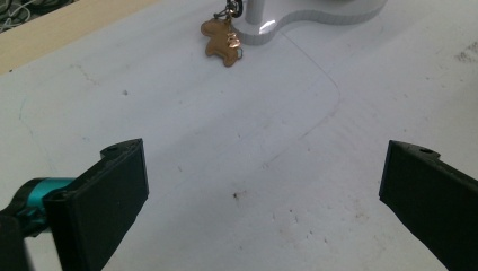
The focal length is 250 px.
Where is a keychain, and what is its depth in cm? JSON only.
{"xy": [223, 46], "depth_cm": 27.2}
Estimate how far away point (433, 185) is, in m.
0.072
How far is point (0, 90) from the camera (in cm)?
24.3
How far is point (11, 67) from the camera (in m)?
0.256
